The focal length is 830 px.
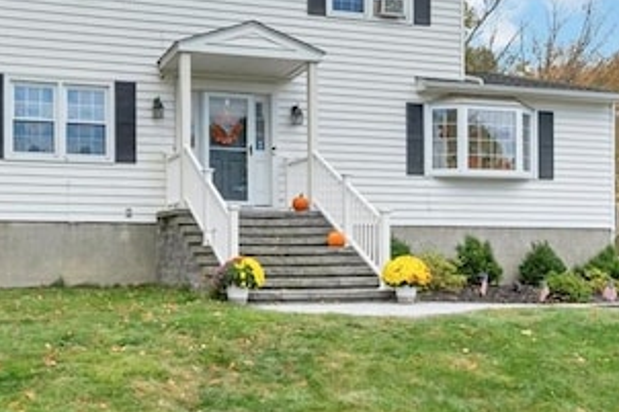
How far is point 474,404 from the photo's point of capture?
6.51 m

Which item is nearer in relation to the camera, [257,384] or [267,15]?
[257,384]

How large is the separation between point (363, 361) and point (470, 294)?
671cm

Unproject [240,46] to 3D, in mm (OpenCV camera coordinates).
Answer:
(-1097, -2553, 12986)

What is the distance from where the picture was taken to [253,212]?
13230mm

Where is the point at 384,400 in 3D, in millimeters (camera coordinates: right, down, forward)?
(546, 1441, 6378)

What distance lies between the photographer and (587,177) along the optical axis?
17.0 metres

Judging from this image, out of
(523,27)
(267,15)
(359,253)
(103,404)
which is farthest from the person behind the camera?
(523,27)

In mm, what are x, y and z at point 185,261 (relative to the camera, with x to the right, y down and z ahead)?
(-1867, 823, 12388)

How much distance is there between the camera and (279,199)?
1468cm

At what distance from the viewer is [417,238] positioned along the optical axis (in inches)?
613

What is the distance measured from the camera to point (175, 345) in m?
7.33

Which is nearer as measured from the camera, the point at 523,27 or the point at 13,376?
the point at 13,376

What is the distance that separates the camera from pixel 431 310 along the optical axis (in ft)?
34.3

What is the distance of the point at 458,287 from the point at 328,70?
4.52m

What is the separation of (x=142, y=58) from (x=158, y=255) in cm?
333

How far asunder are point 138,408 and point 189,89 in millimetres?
8020

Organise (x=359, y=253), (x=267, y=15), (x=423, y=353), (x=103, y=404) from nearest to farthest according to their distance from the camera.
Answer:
1. (x=103, y=404)
2. (x=423, y=353)
3. (x=359, y=253)
4. (x=267, y=15)

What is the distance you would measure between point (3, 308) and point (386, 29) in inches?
351

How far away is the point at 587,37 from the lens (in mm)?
31485

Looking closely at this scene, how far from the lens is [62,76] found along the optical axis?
13.1 m

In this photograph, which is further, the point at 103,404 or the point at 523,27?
the point at 523,27

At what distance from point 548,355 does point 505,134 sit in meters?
8.80
